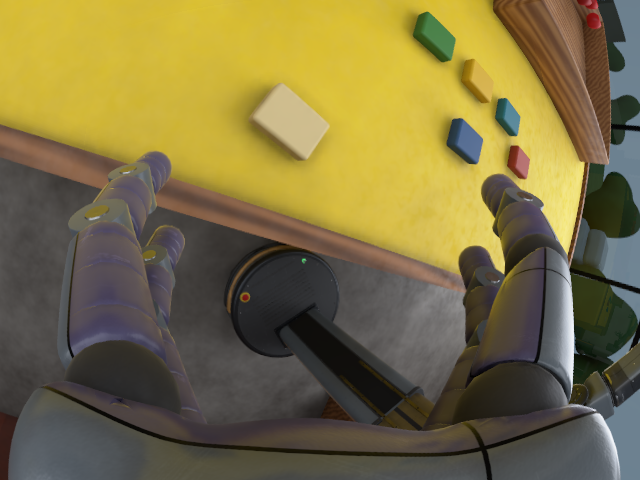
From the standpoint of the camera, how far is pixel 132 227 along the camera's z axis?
8.7cm

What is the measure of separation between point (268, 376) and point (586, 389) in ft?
5.732

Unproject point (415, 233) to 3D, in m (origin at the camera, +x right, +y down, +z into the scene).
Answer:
(0.250, -0.017, 0.783)

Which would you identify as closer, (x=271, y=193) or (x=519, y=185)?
(x=271, y=193)

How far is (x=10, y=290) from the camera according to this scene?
98.9 cm

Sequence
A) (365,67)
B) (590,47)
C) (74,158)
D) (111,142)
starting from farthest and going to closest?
1. (590,47)
2. (365,67)
3. (111,142)
4. (74,158)

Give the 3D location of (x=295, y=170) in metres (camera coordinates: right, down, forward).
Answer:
(-0.047, -0.134, 0.587)

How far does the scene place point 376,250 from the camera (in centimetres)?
68.8

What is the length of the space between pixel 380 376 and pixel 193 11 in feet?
3.855

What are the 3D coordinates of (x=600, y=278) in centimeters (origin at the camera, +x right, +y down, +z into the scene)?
(331.2, 45.5, 257.0)

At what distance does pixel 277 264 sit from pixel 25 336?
1.471 meters

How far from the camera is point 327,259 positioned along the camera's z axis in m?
1.873

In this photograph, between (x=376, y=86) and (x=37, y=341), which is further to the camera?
(x=37, y=341)

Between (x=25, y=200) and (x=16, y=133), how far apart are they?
3.750ft

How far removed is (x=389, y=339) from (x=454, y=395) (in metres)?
2.402

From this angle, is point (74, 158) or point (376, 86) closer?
point (74, 158)

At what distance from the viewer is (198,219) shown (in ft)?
4.766

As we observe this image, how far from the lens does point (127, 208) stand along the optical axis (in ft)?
0.273

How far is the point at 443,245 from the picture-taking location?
85.3 centimetres

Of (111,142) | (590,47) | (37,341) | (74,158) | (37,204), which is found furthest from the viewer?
(590,47)

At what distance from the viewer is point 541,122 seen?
1097mm

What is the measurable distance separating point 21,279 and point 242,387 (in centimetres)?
144.3

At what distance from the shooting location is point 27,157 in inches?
12.54
